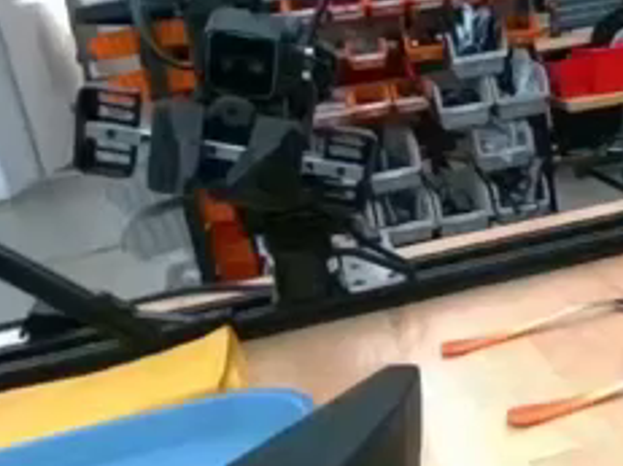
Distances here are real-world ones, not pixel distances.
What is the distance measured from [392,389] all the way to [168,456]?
1.630 ft

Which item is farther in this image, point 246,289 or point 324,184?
point 246,289

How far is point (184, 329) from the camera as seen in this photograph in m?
0.777

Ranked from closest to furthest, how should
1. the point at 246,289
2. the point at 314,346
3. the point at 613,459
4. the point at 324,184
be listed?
the point at 613,459 → the point at 324,184 → the point at 314,346 → the point at 246,289

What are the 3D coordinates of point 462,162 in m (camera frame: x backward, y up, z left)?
(-2.361, 0.191, -0.411)

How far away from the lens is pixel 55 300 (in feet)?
2.470

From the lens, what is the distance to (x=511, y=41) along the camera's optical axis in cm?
224.1

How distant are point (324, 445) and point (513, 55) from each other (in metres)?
2.274

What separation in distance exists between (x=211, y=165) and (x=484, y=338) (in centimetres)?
23.5

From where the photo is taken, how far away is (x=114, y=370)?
0.736 metres

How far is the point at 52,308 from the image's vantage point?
0.757 meters

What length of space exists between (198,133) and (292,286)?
0.776 feet

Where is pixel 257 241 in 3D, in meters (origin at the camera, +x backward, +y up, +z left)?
(-0.779, -0.007, 0.041)

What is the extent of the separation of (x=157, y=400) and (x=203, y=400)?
83 mm

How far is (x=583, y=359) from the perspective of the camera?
0.571m

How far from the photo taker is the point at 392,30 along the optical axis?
89.25 inches

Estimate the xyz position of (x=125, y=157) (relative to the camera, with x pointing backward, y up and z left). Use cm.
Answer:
(-58.9, 4.7, 11.0)

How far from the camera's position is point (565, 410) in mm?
507

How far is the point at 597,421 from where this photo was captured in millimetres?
487

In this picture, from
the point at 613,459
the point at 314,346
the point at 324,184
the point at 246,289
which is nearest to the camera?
the point at 613,459

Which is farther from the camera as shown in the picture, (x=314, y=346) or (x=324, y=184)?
(x=314, y=346)

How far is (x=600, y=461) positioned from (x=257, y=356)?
13.49 inches
